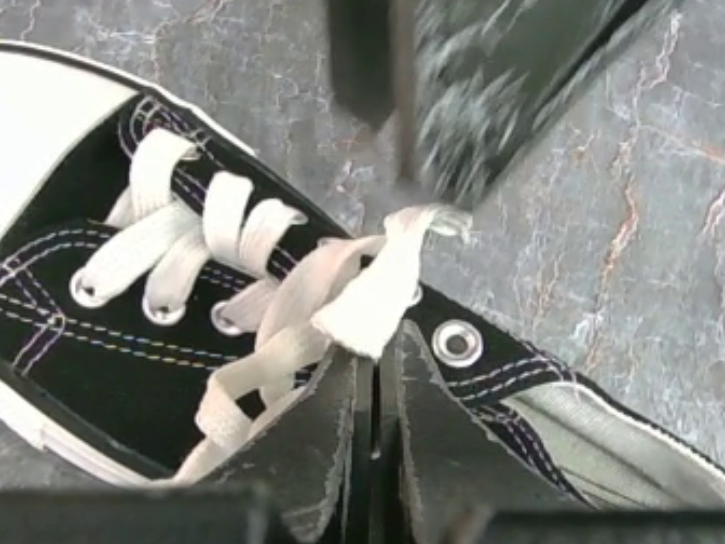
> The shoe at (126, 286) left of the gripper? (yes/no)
Yes.
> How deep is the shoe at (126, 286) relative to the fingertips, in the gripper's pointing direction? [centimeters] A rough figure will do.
3cm along the approach axis.
